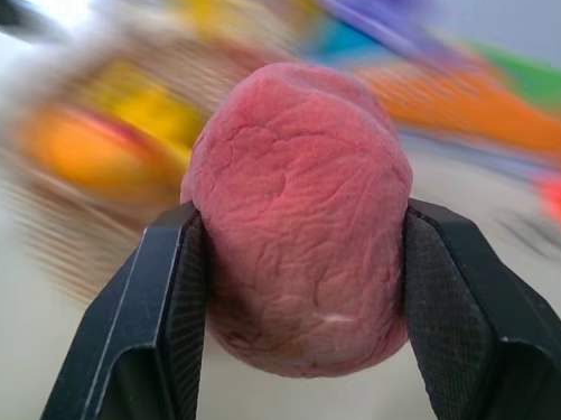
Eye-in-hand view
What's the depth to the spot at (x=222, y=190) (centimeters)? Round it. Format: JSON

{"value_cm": 9}

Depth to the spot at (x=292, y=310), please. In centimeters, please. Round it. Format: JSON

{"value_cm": 8}

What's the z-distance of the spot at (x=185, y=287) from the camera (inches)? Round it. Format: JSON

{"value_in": 3}

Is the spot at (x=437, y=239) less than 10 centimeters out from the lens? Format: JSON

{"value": true}

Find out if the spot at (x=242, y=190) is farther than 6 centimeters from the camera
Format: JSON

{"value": true}

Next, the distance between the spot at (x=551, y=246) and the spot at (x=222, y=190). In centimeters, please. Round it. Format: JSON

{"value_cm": 34}

